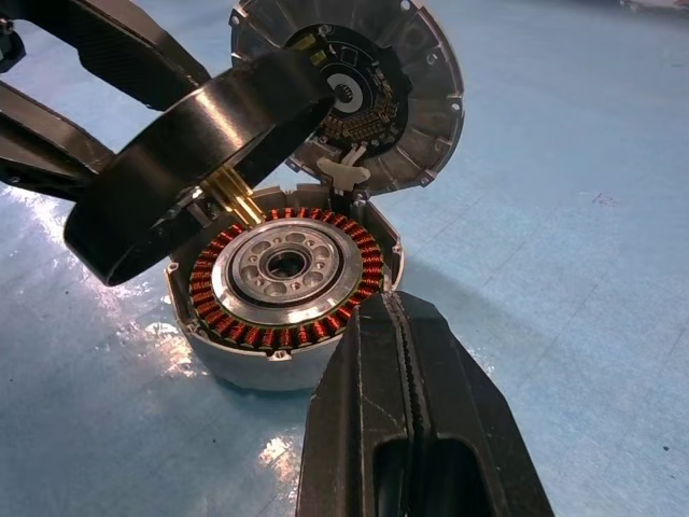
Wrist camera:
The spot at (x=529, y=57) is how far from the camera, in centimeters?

about 41.5 cm

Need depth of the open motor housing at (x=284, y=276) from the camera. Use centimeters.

about 18.7 cm

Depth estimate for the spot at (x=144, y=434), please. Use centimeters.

about 16.6 cm

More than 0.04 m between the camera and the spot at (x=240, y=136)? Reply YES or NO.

YES

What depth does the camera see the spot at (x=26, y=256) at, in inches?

about 9.4 in

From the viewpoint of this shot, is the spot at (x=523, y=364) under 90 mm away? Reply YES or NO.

NO

